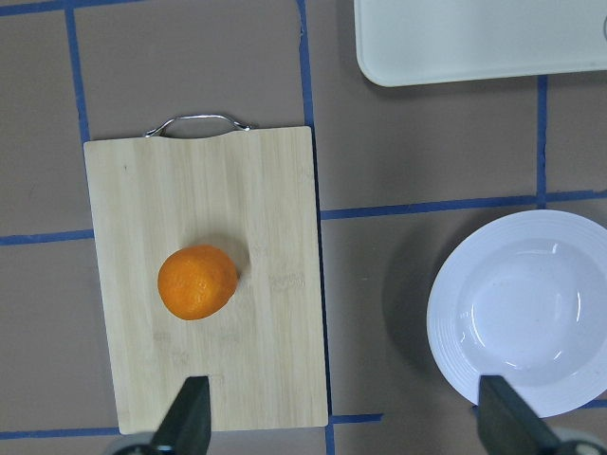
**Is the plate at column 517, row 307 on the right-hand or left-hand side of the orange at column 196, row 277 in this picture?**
right

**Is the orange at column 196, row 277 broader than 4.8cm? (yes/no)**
yes

